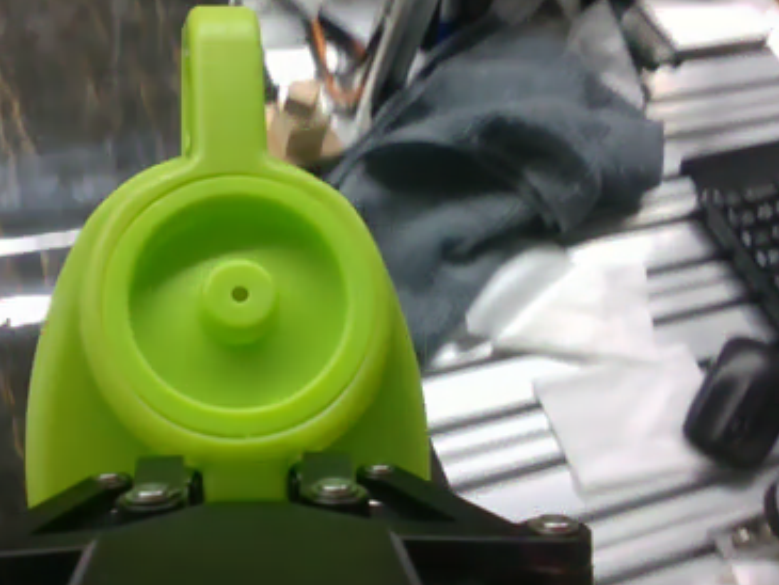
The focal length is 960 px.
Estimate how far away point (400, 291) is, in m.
0.67
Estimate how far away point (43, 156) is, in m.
0.72
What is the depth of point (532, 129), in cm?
69.6
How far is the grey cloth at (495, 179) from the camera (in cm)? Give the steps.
Physical size ~ 14.9 cm
Opposite edges: (421, 80), (537, 236)
Apparent size = sqrt((537 - 421)**2 + (236 - 80)**2) = 194 px
Distance = focal length * physical size / apparent size = 960 * 14.9 / 194 = 73.7 cm
